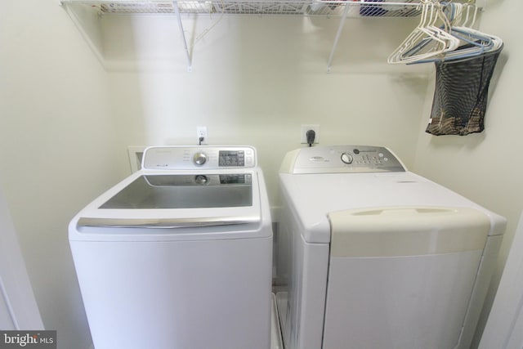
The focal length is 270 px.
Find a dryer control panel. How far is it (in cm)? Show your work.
Position in the image: (341, 160)
Endpoints: (283, 160), (398, 158)
Size in pixels = sqrt((398 - 283)^2 + (160 - 158)^2) = 115 px
Real size ≈ 57.6 cm
Depth = focal length * real size / size in pixels = 270 * 57.6 / 115 = 135.2 cm
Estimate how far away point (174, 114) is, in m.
1.605
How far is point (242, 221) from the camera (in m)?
0.914
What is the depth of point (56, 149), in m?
1.177
